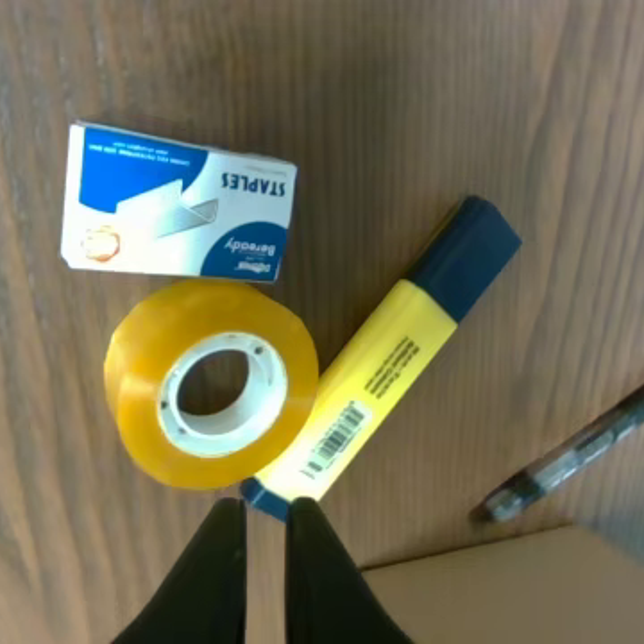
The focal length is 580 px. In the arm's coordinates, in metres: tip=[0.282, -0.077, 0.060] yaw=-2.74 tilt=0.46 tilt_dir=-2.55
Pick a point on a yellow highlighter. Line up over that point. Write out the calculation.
Yellow highlighter: pixel (390, 349)
Where the gripper would land: (160, 388)
Offset right in the picture ~ 0.070 m
Offset up in the picture ~ -0.004 m
Picture right, in the arm's axes = (cos(yaw), sin(yaw)) = (cos(-2.74), sin(-2.74)) = (-0.920, -0.391)
Picture up, in the arm's axes = (-sin(yaw), cos(yaw)) = (0.391, -0.920)
Move = offset right * picture right + offset up * picture up = 0.070 * (-0.920, -0.391) + (-0.004) * (0.391, -0.920) = (-0.066, -0.024) m
Target = tip + move = (0.282, -0.077) + (-0.066, -0.024) = (0.216, -0.101) m
Distance to move = sqrt((-0.066)**2 + (-0.024)**2) = 0.070 m
Lined up before moving (within 0.02 m)? 0.070 >= 0.02, so no
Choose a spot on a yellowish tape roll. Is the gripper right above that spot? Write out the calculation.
Yellowish tape roll: pixel (204, 319)
Where the gripper would land: (160, 388)
Offset right in the picture ~ 0.012 m
Offset up in the picture ~ 0.016 m
Picture right, in the arm's axes = (cos(yaw), sin(yaw)) = (cos(-2.74), sin(-2.74)) = (-0.920, -0.391)
Picture up, in the arm's axes = (-sin(yaw), cos(yaw)) = (0.391, -0.920)
Move = offset right * picture right + offset up * picture up = 0.012 * (-0.920, -0.391) + 0.016 * (0.391, -0.920) = (-0.005, -0.019) m
Target = tip + move = (0.282, -0.077) + (-0.005, -0.019) = (0.277, -0.096) m
Distance to move = sqrt((-0.005)**2 + (-0.019)**2) = 0.01965 m
Lined up (within 0.02 m)? 0.01965 < 0.02, so yes
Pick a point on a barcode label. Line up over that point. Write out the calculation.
Barcode label: pixel (355, 414)
Where the gripper would land: (160, 388)
Offset right in the picture ~ 0.059 m
Offset up in the picture ~ -0.022 m
Picture right, in the arm's axes = (cos(yaw), sin(yaw)) = (cos(-2.74), sin(-2.74)) = (-0.920, -0.391)
Picture up, in the arm's axes = (-sin(yaw), cos(yaw)) = (0.391, -0.920)
Move = offset right * picture right + offset up * picture up = 0.059 * (-0.920, -0.391) + (-0.022) * (0.391, -0.920) = (-0.063, -0.003) m
Target = tip + move = (0.282, -0.077) + (-0.063, -0.003) = (0.219, -0.080) m
Distance to move = sqrt((-0.063)**2 + (-0.003)**2) = 0.063 m
Lined up before moving (within 0.02 m)? 0.063 >= 0.02, so no
